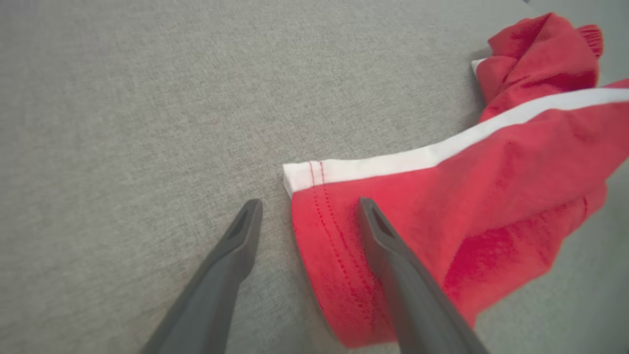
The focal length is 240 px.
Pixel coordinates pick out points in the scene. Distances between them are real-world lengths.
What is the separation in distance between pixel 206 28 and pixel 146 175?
10.2cm

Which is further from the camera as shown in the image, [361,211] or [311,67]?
[311,67]

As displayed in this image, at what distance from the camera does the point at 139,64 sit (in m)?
0.12

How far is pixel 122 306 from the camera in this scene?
81 mm

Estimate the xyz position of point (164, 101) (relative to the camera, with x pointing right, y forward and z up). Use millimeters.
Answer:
(-71, 115, 42)

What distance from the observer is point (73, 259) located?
0.08 metres

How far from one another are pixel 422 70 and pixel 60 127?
0.22 meters

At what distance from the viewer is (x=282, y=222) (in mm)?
108

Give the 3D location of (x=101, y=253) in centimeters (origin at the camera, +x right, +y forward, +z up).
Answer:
(-7.6, 8.4, -2.3)

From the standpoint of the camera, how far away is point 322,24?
0.570ft

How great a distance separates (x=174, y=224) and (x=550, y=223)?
0.610 ft

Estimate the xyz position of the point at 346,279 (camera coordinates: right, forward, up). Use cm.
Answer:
(1.3, 9.3, -3.5)

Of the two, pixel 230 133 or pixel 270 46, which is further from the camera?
pixel 270 46

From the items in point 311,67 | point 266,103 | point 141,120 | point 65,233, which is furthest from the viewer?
point 311,67

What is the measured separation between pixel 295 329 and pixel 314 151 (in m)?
0.08

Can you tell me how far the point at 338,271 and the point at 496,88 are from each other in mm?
174

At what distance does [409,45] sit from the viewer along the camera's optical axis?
0.19m

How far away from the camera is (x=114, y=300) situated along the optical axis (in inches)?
3.19

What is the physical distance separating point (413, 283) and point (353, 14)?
0.21 meters

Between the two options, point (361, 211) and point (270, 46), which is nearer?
point (361, 211)

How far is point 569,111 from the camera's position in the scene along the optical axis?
0.420ft

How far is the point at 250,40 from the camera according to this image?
14.8 cm

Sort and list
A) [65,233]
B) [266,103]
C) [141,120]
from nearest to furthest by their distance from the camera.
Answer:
[65,233] < [141,120] < [266,103]
